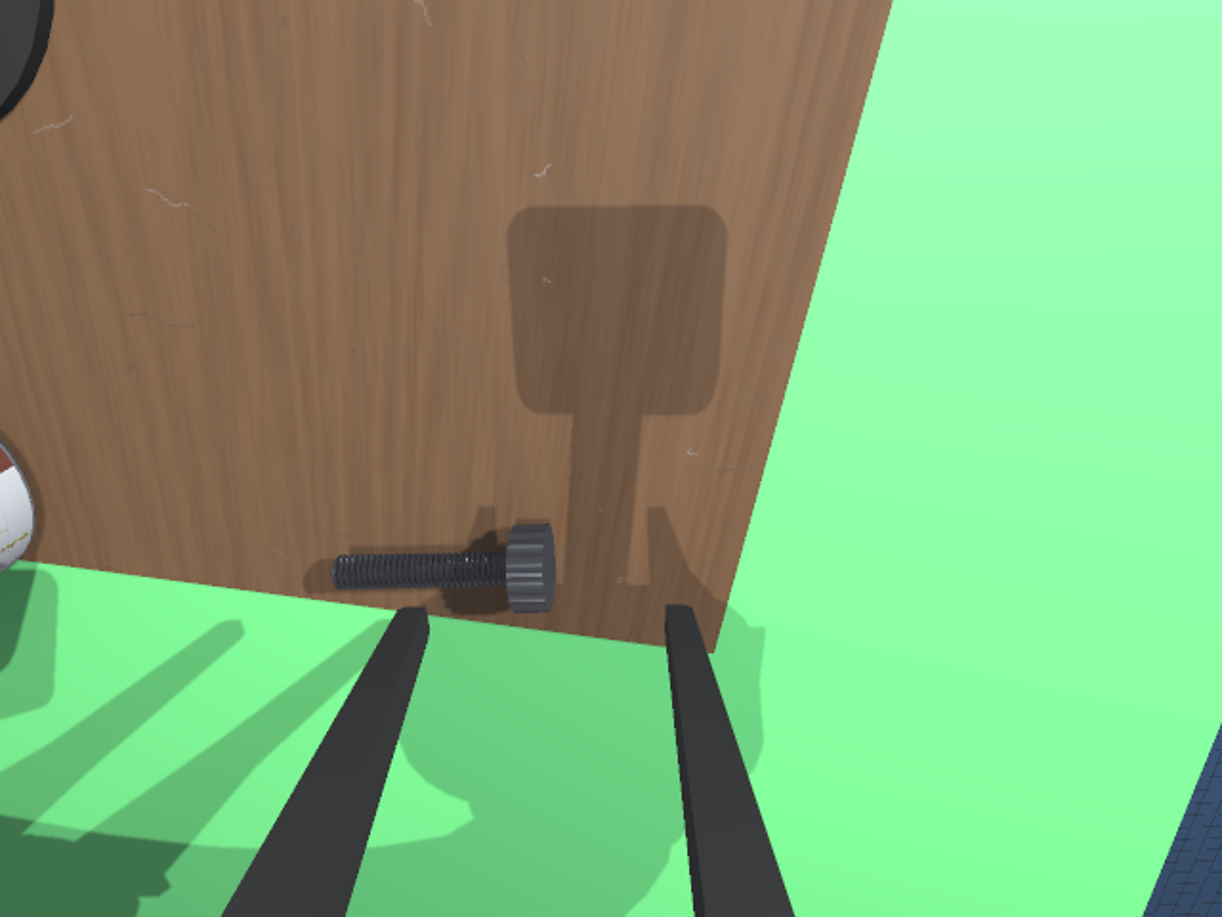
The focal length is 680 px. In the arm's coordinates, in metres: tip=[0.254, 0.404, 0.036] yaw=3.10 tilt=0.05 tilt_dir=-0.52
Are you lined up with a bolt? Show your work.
Bolt: pixel (464, 570)
Spot straight below the gripper: (581, 428)
Offset right in the picture ≈ -0.032 m
Offset up in the picture ≈ -0.035 m
Picture right, in the arm's axes = (cos(yaw), sin(yaw)) = (cos(3.10), sin(3.10)) = (-0.999, 0.042)
Picture up, in the arm's axes = (-sin(yaw), cos(yaw)) = (-0.042, -0.999)
Move = offset right · picture right + offset up · picture up = -0.032 · (-0.999, 0.042) + (-0.035) · (-0.042, -0.999) = (0.033, 0.034) m
New position = tip + move = (0.254, 0.404) + (0.033, 0.034) = (0.287, 0.438) m
Length of the move = √(0.033² + 0.034²) = 0.047 m
Lined up (within 0.02 m)? 0.047 ≥ 0.02, so no
